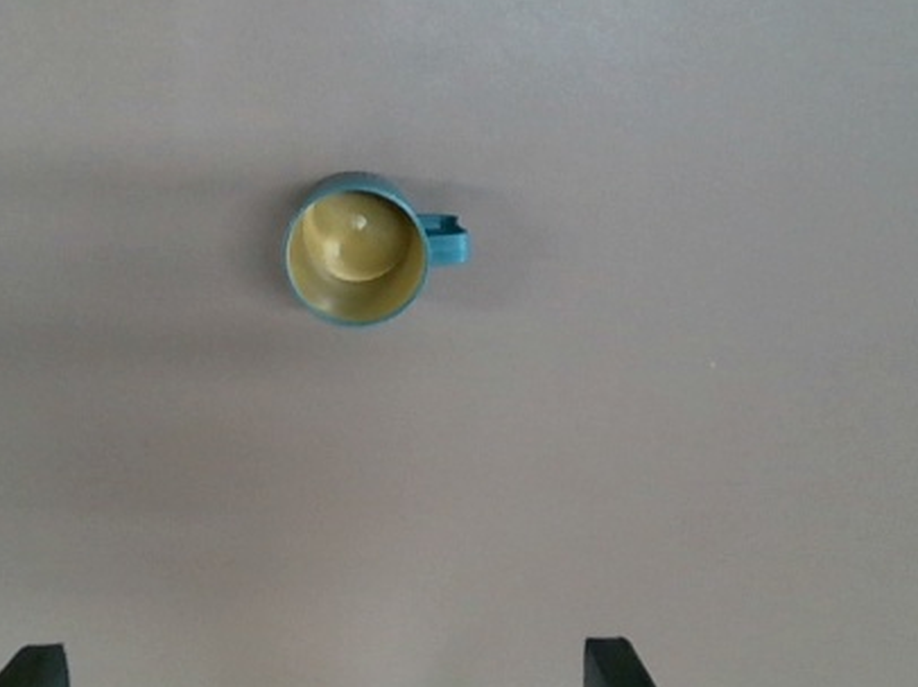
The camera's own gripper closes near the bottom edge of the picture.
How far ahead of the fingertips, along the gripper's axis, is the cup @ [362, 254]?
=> approx. 0.419 m
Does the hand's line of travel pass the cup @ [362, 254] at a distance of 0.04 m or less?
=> no
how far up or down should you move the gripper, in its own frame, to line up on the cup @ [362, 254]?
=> up: 0.066 m
